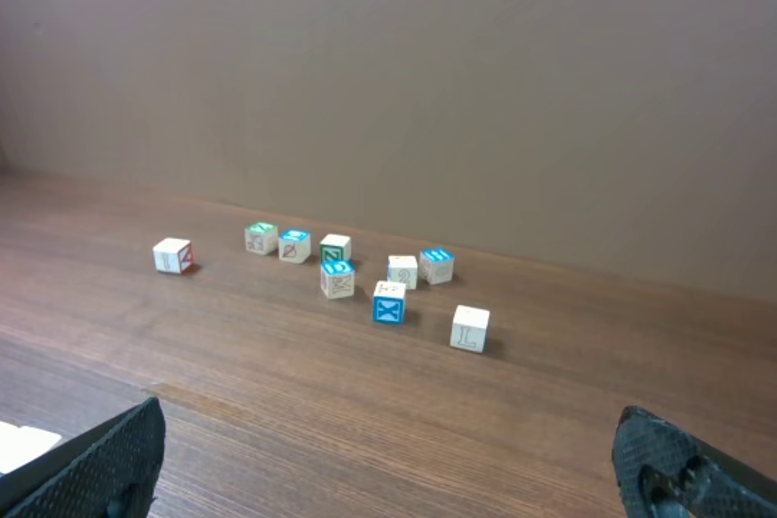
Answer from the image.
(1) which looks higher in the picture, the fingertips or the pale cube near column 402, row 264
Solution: In the picture, the pale cube near column 402, row 264 appears higher than the fingertips.
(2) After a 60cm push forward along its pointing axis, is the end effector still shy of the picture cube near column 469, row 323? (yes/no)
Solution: No.
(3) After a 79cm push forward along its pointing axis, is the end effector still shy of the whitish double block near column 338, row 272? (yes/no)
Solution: No.
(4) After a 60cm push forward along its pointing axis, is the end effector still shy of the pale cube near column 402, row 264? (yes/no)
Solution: No.
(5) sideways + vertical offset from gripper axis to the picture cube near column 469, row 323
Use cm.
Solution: Move the gripper 7.0cm to the right and 15.8cm down.
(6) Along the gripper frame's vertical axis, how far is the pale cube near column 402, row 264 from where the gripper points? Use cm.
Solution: The TCP, moving up or down in the gripper's own frame to center on the pale cube near column 402, row 264, needs to go 15.3cm down.
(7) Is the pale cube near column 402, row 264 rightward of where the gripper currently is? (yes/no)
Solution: Yes.
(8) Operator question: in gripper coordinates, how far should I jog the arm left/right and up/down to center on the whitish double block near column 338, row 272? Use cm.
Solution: Shift 5.6cm to the left and 14.7cm down.
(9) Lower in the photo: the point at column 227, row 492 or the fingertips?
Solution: In the photo, the point at column 227, row 492 appears lower than the fingertips.
